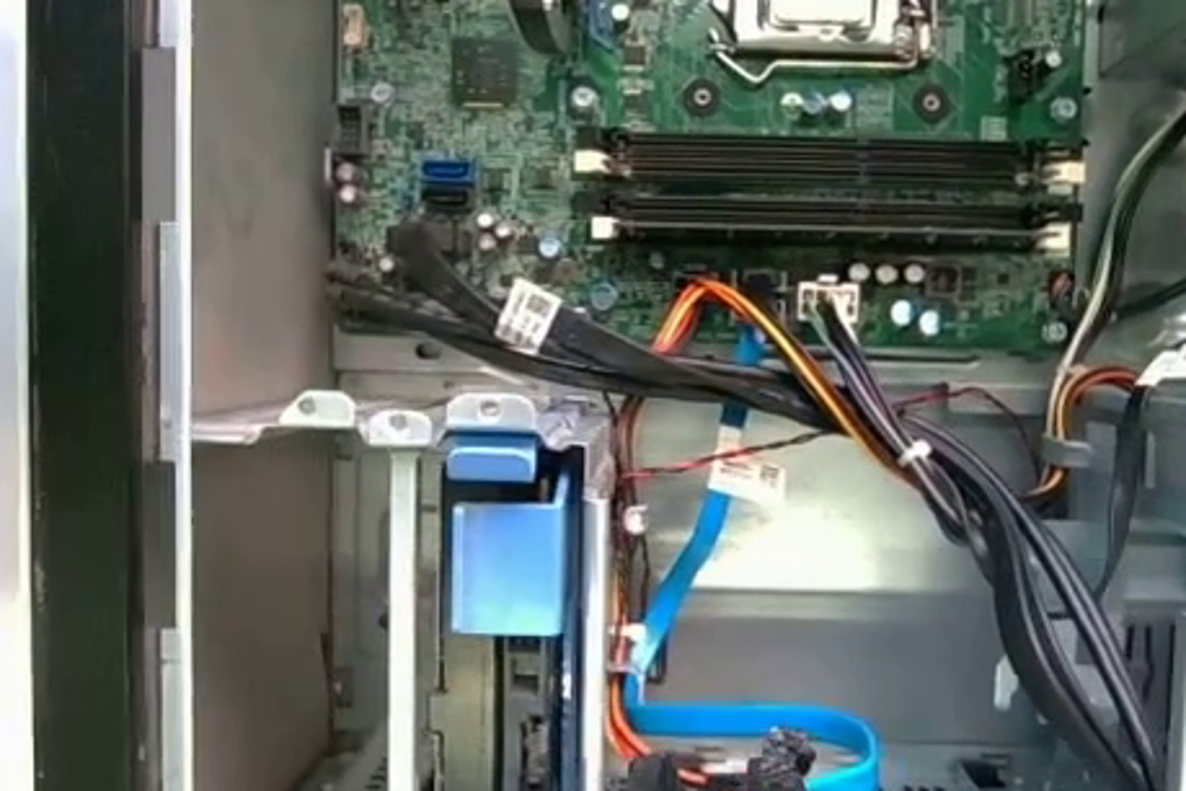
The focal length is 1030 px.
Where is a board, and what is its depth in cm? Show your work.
Position in the image: (443, 89)
Edge pixels: (342, 34), (1080, 61)
Span in the image = √((1080 − 342)² + (61 − 34)²) = 738 px
True span ≈ 24.0 cm
Distance from the camera = focal length × true span / span in the image = 1030 × 24.0 / 738 = 33.5 cm
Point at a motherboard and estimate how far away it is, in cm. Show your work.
Position in the image: (724, 21)
Edge pixels: (343, 38), (1082, 60)
Span in the image = √((1082 − 343)² + (60 − 38)²) = 739 px
True span ≈ 24.0 cm
Distance from the camera = focal length × true span / span in the image = 1030 × 24.0 / 739 = 33.5 cm
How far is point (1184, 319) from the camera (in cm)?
34.5
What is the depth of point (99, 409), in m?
0.184
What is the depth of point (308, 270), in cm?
32.1
